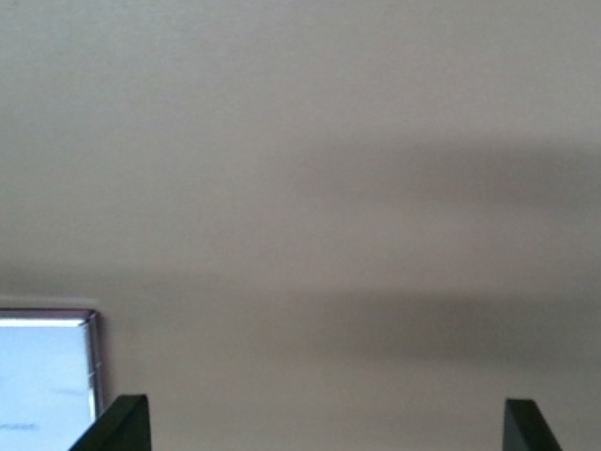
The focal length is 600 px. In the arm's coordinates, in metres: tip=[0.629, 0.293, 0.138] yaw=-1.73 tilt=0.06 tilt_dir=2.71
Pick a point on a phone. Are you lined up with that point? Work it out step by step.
Phone: at (17, 370)
Spot straight below the gripper: (353, 264)
Gap right in the picture ≈ -0.168 m
Gap up in the picture ≈ -0.048 m
Picture right, in the arm's axes = (cos(yaw), sin(yaw)) = (cos(-1.73), sin(-1.73)) = (-0.159, -0.987)
Picture up, in the arm's axes = (-sin(yaw), cos(yaw)) = (0.987, -0.159)
Move = gap right × picture right + gap up × picture up = -0.168 × (-0.159, -0.987) + (-0.048) × (0.987, -0.159) = (-0.021, 0.173) m
Goal = tip + move = (0.629, 0.293) + (-0.021, 0.173) = (0.608, 0.466) m
Distance to move = √((-0.021)² + 0.173²) = 0.174 m
Lined up (within 0.02 m)? 0.174 ≥ 0.02, so no
